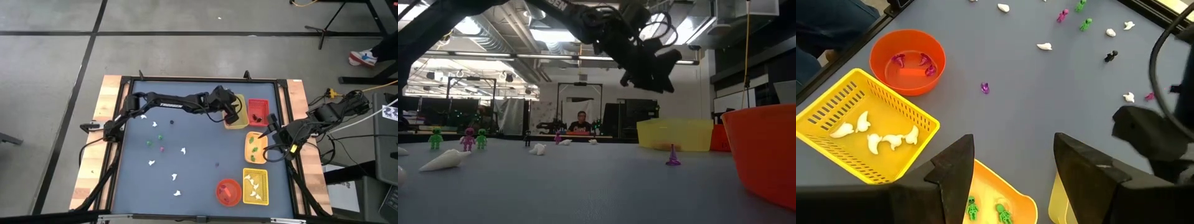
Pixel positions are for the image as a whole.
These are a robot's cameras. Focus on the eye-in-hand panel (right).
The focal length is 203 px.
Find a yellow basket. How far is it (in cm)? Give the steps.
Position in the image: (821, 118)
Edges: (839, 165), (890, 88)
Apparent span = sqrt((890 - 839)**2 + (165 - 88)**2) = 92 px
True span ~ 11.5 cm
Depth = focal length * true span / apparent span = 203 * 11.5 / 92 = 25.4 cm
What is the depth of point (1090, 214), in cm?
7.4
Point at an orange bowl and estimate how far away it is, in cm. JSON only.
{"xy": [936, 53], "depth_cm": 36.7}
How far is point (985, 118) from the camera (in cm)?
37.3
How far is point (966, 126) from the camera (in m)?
0.359
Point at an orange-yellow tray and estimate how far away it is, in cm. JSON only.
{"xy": [1007, 193], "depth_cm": 32.0}
